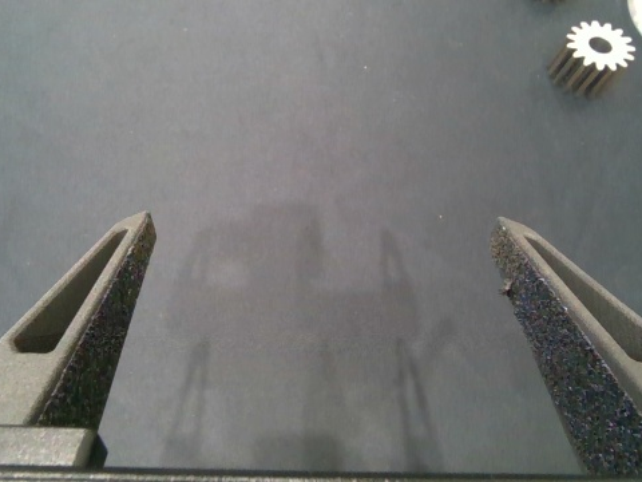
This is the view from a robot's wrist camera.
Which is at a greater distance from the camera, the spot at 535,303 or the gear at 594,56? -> The gear at 594,56 is further.
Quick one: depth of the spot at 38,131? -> Close to 267 millimeters.
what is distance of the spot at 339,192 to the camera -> I'd say 265 millimeters.
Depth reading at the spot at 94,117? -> It's about 274 millimeters away.
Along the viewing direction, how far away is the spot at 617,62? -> The spot at 617,62 sits about 286 millimeters away.
